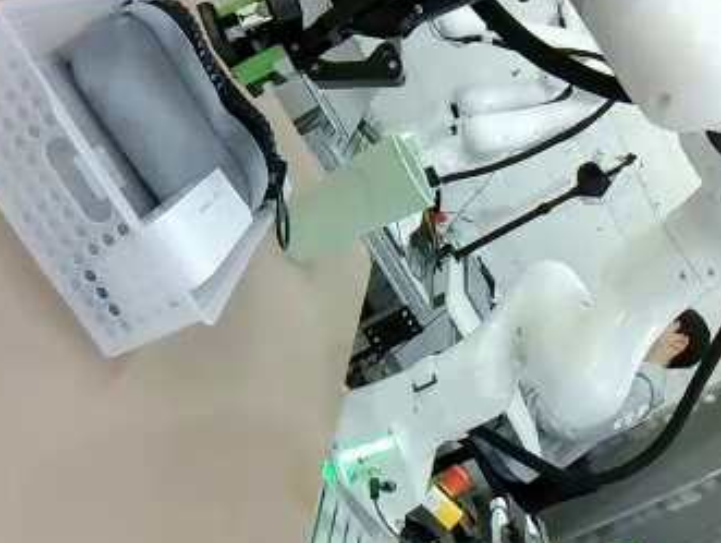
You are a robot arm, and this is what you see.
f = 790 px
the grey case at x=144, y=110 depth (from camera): 22.6 inches.
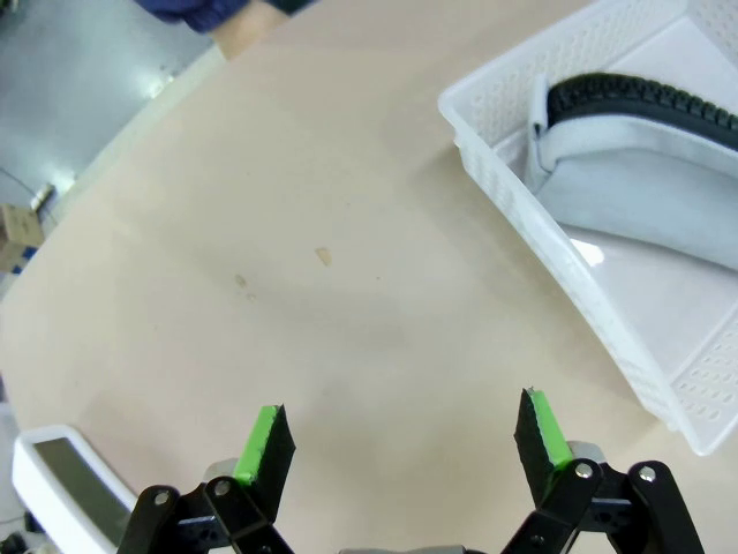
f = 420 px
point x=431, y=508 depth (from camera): 9.0 inches.
